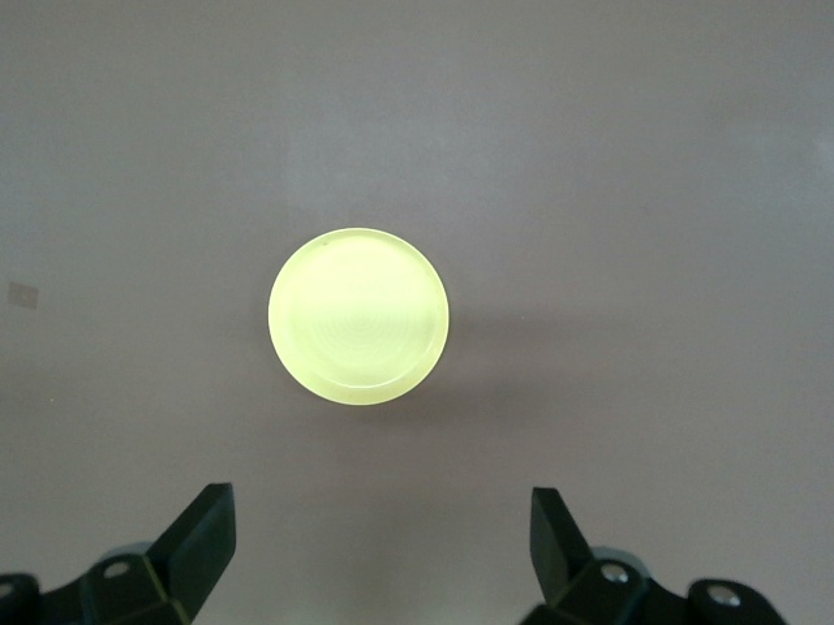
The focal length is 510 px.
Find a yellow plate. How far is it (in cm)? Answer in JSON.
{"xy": [357, 300], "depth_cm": 53.2}
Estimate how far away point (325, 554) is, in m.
0.58
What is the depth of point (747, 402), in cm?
55.8
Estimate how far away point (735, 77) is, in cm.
50.6
